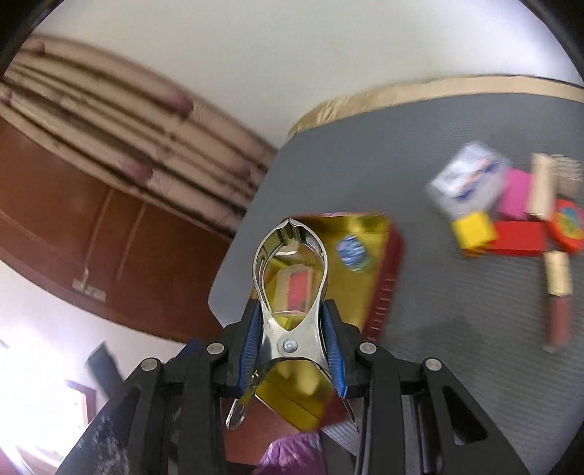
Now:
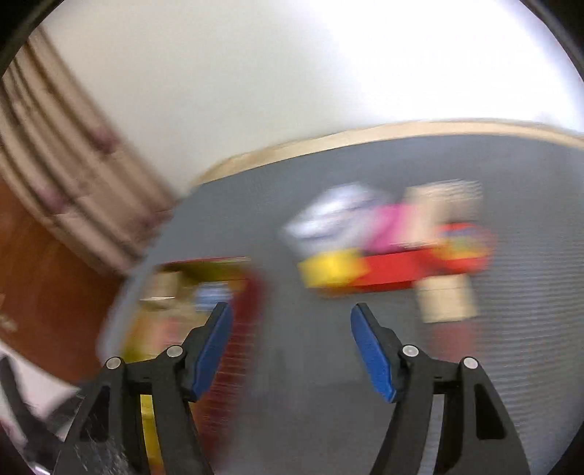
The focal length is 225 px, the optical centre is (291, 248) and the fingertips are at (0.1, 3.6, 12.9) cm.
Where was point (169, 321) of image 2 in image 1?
[302, 275]
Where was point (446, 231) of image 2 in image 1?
[556, 207]
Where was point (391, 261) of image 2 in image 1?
[525, 229]
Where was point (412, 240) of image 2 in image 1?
[542, 211]
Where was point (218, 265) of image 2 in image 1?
[356, 219]
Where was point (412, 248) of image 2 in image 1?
[543, 219]
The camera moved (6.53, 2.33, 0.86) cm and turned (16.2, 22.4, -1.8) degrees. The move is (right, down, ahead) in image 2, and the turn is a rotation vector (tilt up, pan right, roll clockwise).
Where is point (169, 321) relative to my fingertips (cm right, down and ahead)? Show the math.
In image 1: (302, 275)
Lens distortion: too large to triangulate
Estimated depth ≈ 26.6 cm
Right of the camera ≈ -17.0 cm
Down from the camera ≈ 10.2 cm
Offset = (right, down, depth) − fingertips = (-17.0, 10.2, 26.6) − (0.1, 3.6, 12.9) = (-17.1, 6.6, 13.7) cm
Between the fingers? no
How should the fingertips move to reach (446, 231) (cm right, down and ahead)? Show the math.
In image 1: (556, 207)
Lens distortion: too large to triangulate
Estimated depth ≈ 18.3 cm
Right of the camera ≈ 15.4 cm
Down from the camera ≈ -1.6 cm
Offset = (right, down, depth) − fingertips = (15.4, -1.6, 18.3) − (0.1, 3.6, 12.9) = (15.3, -5.2, 5.4) cm
Between the fingers? no
